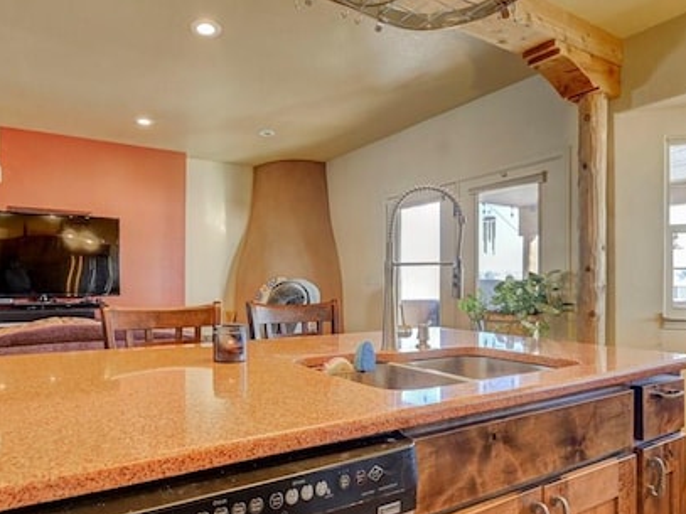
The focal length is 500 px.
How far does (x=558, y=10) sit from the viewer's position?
319 cm

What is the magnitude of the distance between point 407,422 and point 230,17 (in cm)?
286

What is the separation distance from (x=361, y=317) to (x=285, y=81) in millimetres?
2881

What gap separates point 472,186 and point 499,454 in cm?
375

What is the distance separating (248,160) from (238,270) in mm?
1403

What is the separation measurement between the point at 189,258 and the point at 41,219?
182 cm

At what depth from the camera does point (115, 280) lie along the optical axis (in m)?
5.07

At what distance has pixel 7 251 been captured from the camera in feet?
14.5

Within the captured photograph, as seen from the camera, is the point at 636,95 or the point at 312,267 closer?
the point at 636,95

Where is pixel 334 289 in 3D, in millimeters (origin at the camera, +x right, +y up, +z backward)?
(-133, -401, -6159)

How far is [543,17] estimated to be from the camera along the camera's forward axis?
10.1ft

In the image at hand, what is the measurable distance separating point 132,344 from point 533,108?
3.52 metres

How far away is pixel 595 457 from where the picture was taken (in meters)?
1.28

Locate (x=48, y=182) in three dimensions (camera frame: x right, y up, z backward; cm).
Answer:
(-306, 77, -490)

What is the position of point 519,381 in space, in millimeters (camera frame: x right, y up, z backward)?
(393, -286, -1180)

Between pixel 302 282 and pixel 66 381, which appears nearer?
pixel 66 381

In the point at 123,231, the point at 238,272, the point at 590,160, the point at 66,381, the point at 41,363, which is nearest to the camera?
the point at 66,381

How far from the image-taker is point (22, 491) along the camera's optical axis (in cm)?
51

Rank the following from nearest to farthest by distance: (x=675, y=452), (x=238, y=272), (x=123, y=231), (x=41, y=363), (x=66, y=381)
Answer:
(x=66, y=381) → (x=41, y=363) → (x=675, y=452) → (x=123, y=231) → (x=238, y=272)

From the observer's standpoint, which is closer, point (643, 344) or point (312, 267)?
point (643, 344)

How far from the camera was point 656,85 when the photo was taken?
11.3ft

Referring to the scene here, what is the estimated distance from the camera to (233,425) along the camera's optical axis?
756 millimetres

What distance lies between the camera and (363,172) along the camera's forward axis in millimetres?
5891
